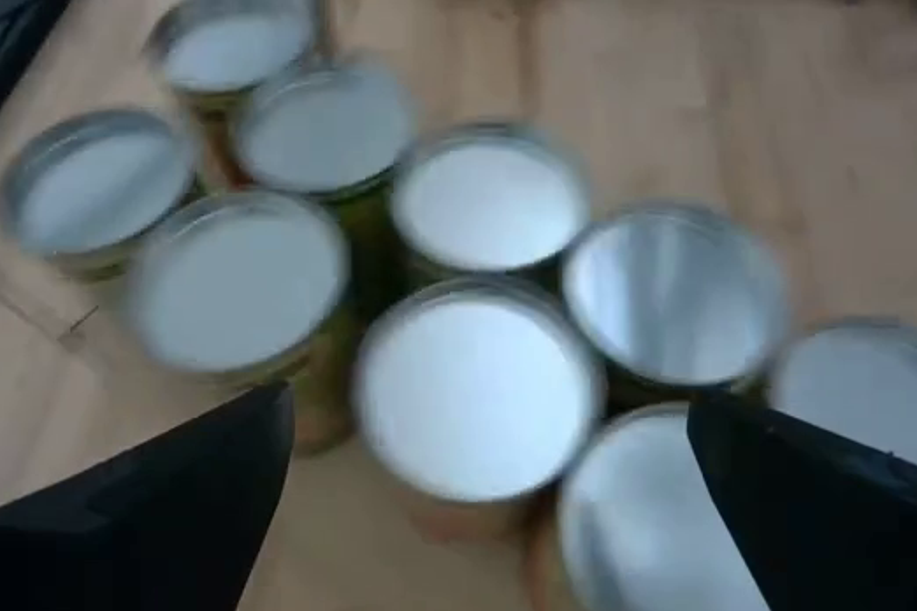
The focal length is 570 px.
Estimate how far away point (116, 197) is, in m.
0.191
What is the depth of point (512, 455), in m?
0.148
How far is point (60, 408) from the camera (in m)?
0.300
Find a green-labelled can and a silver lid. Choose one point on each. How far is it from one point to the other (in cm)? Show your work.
Green-labelled can: pixel (101, 178), depth ~ 19.6 cm
Silver lid: pixel (673, 280), depth ~ 17.6 cm
Offset across the image ~ 19.4 cm
Depth offset = 19.6 - 17.6 = 2.0 cm
Straight-line distance = sqrt(offset across the image**2 + depth offset**2) = sqrt(19.4**2 + 2.0**2) = 19.5 cm
